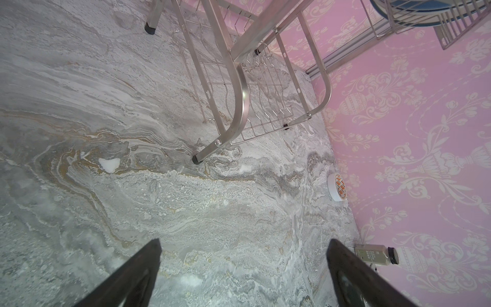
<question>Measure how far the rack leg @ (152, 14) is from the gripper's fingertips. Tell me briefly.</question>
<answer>My estimate: 13.5 inches.</answer>
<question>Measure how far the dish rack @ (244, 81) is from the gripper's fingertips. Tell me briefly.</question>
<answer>My estimate: 6.0 inches.</answer>
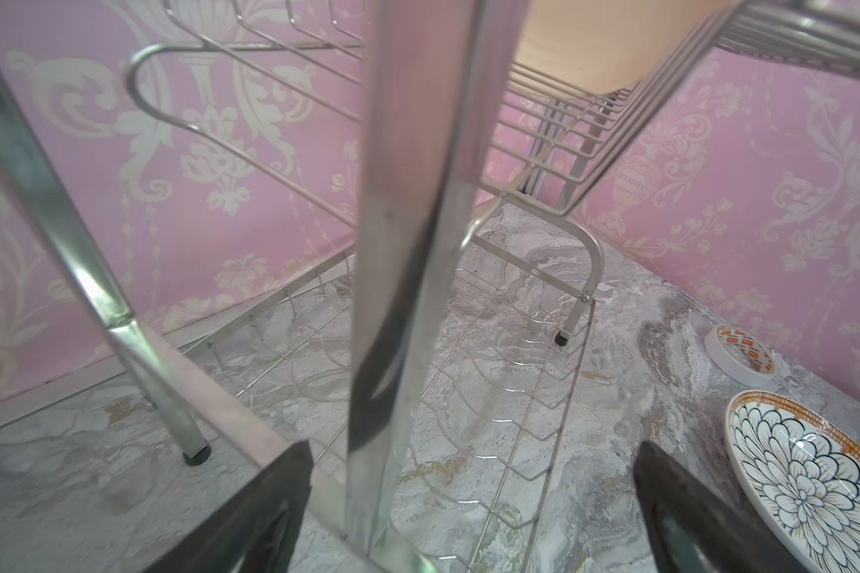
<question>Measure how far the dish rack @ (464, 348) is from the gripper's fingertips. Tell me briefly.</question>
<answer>My estimate: 12.1 inches.</answer>
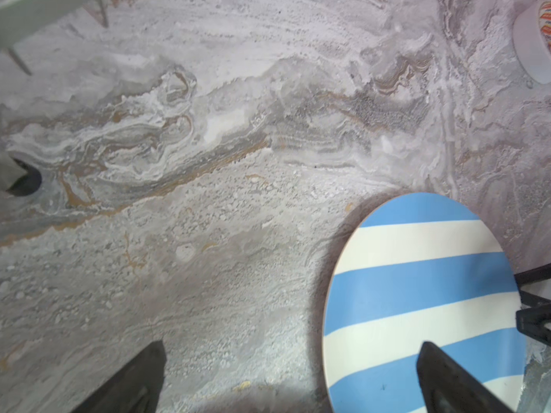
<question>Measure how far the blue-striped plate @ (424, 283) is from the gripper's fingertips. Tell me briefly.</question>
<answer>My estimate: 6.3 inches.</answer>
